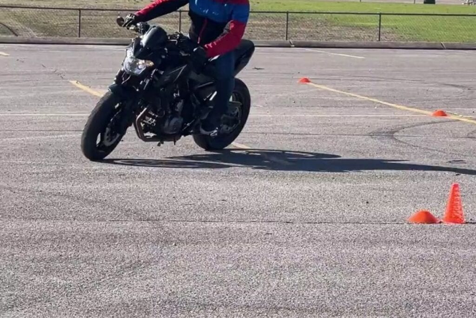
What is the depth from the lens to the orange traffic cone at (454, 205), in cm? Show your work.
Edges: (453, 183), (453, 223)
Real span across the line of sight ~ 30.3 cm
Span in the image = 223 - 183 = 40 px
Focal length ~ 1790 px
Depth = focal length * real span / span in the image = 1790 * 30.3 / 40 = 1355.9 cm
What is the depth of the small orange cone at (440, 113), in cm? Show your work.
Edges: (431, 114), (447, 114)
Real span across the line of sight ~ 22.3 cm
Span in the image = 447 - 431 = 16 px
Depth = focal length * real span / span in the image = 1790 * 22.3 / 16 = 2494.8 cm
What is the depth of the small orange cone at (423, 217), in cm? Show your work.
Edges: (408, 220), (439, 221)
Real span across the line of sight ~ 23.4 cm
Span in the image = sqrt((439 - 408)**2 + (221 - 220)**2) = 31 px
Depth = focal length * real span / span in the image = 1790 * 23.4 / 31 = 1351.2 cm
